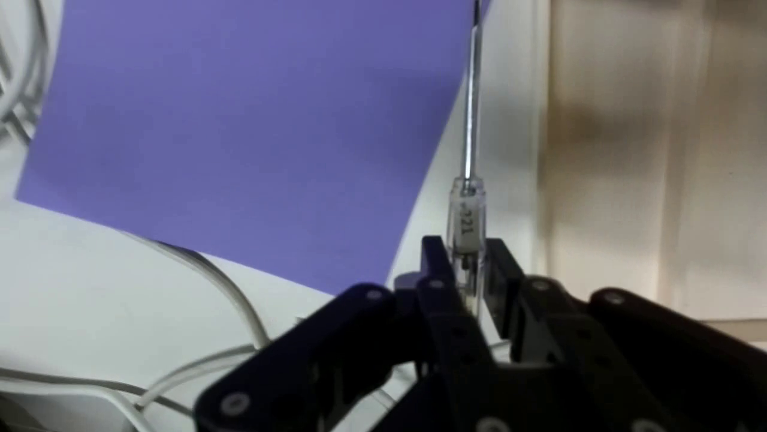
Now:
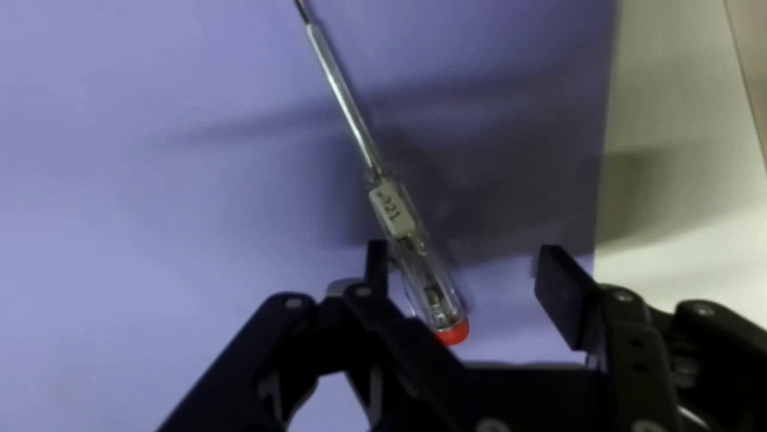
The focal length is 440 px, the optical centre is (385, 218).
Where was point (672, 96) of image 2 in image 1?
[494, 99]
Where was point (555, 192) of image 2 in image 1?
[418, 126]
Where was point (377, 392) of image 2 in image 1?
on the gripper
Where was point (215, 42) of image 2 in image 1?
out of view
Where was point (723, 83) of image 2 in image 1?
[522, 104]
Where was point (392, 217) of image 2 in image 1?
moved
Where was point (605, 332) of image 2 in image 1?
on the gripper
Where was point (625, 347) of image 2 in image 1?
on the gripper
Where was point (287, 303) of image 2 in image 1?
on the gripper
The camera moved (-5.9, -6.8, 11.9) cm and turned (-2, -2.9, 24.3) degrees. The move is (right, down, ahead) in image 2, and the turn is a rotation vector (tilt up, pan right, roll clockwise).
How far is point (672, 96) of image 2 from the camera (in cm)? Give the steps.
Same point in image 1: (494, 99)
Lens distortion: small
Without the rotation = (494, 99) rotated by (2, 2.9, -24.3) degrees = (455, 41)
Parallax in x = 455 - 672 = -217 px
Pixels from centre = 455 - 385 = 70 px
Depth = (focal length * move right - pixels from centre * move ahead) / parallax = (440 * (-5.9) - 70 * 11.9) / (-217) = (-2596 - 833) / (-217) = -3429 / (-217) = 15.8 cm
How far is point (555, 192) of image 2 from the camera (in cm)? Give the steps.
Same point in image 1: (418, 126)
Lens distortion: small
Without the rotation = (418, 126) rotated by (2, 2.9, -24.3) degrees = (396, 100)
Parallax in x = 396 - 555 = -159 px
Pixels from centre = 396 - 385 = 11 px
Depth = (focal length * move right - pixels from centre * move ahead) / parallax = (440 * (-5.9) - 11 * 11.9) / (-159) = (-2596 - 130.9) / (-159) = -2726.9 / (-159) = 17.2 cm
